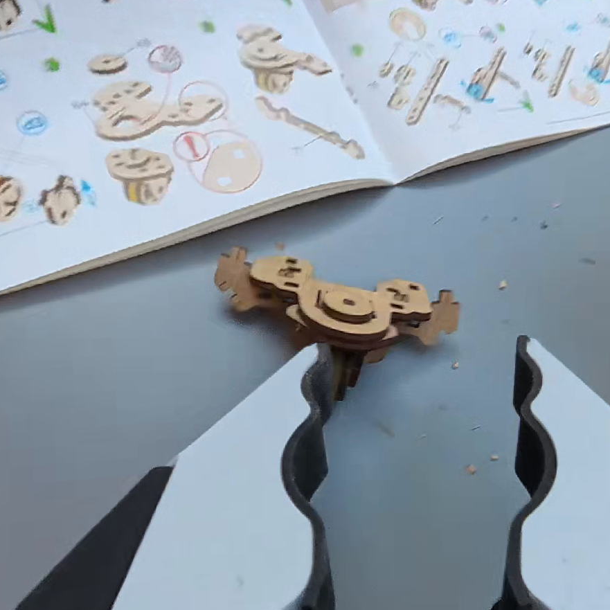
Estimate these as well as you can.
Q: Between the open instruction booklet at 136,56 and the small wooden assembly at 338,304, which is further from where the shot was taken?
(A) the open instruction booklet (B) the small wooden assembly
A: A
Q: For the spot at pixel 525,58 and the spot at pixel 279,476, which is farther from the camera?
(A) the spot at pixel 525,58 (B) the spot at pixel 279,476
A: A
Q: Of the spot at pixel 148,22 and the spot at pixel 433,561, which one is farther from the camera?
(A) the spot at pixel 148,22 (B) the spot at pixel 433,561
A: A
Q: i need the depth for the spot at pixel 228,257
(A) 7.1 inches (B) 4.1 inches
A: A
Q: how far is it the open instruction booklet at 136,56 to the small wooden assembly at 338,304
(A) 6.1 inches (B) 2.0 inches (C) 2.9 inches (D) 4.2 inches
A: D
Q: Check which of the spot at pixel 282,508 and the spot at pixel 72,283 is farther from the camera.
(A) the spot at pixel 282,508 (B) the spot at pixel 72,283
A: B
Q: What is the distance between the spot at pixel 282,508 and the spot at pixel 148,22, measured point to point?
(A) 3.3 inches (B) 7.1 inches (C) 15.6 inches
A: B
